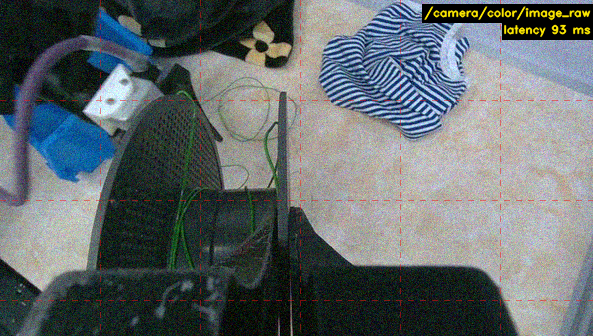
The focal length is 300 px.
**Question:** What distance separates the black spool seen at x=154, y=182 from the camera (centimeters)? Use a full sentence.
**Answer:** The black spool seen at x=154, y=182 has a depth from the camera of 14.1 cm.

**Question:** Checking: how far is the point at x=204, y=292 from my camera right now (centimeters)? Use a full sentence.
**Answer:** Seen from the camera, the point at x=204, y=292 lies at a depth of 3.2 cm.

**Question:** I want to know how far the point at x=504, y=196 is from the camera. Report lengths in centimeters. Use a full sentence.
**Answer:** In camera coordinates, the point at x=504, y=196 has a depth of 45.1 cm.

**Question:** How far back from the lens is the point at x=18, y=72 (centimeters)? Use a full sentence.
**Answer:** Along the camera's viewing axis, the point at x=18, y=72 is 27.0 cm out.

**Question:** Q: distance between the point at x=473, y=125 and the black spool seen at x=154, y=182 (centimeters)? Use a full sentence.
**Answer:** Going straight from the point at x=473, y=125 to the black spool seen at x=154, y=182 covers 49.8 cm.

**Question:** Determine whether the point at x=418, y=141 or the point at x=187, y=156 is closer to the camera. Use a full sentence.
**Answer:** Of the point at x=418, y=141 and the point at x=187, y=156, the lower depth value goes to the point at x=187, y=156.

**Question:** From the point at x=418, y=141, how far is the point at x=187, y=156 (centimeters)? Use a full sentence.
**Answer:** The straight-line distance between the point at x=418, y=141 and the point at x=187, y=156 is 40.5 cm.

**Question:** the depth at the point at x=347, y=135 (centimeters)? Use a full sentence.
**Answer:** The point at x=347, y=135 appears at a camera distance of 49.8 cm.

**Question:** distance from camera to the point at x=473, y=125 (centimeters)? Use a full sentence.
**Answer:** The camera is separated from the point at x=473, y=125 by 48.5 cm.

